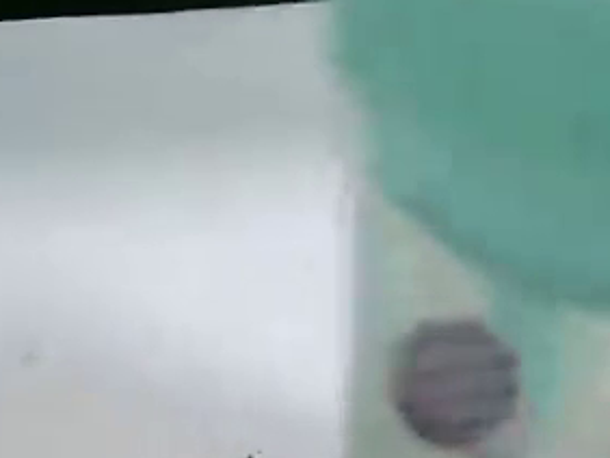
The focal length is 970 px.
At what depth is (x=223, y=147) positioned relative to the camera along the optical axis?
381 millimetres

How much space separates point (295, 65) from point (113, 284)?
141 mm

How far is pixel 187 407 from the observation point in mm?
292

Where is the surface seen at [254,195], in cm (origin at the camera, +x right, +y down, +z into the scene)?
(-1.9, -1.2, 36.2)

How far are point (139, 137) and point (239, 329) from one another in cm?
10.7

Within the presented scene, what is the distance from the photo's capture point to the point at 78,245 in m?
0.342

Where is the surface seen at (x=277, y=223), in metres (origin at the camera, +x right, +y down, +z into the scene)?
(-0.010, -0.002, 0.351)

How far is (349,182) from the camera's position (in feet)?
1.203

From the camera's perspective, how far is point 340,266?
33.5 centimetres

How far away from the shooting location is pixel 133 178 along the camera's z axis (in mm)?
368

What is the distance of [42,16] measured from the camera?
56.4cm

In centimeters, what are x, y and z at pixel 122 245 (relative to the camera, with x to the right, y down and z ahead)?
(-6.4, 0.6, 34.2)

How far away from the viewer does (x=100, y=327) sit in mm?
315

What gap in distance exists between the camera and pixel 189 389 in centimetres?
29.7
